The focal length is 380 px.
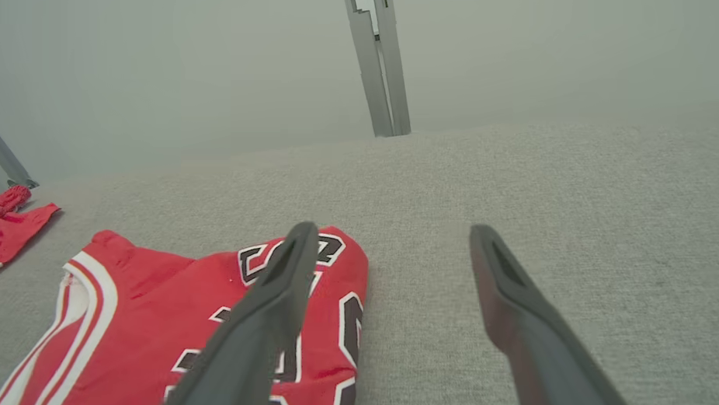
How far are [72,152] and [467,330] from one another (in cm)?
108.9

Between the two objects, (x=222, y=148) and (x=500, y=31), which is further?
(x=222, y=148)

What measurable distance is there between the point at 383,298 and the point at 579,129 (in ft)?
0.923

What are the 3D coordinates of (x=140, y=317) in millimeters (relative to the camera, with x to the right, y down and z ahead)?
(-128, 68, 230)

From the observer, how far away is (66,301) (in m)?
0.267

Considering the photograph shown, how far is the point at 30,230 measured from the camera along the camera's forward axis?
1.317 ft

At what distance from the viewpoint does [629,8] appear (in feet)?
1.839

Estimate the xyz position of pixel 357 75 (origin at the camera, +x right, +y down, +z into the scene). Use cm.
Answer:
(-0.3, -23.6, 71.1)

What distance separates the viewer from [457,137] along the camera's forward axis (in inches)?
16.32

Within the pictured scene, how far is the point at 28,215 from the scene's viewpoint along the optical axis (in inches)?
16.80

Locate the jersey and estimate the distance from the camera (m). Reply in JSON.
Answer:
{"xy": [140, 360], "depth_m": 0.203}

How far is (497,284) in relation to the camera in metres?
0.085

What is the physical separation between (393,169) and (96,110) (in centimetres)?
81.9

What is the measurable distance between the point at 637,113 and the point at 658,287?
0.859 ft

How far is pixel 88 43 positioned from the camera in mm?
785

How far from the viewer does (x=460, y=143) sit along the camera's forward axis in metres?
0.399

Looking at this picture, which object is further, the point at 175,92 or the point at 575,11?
the point at 175,92
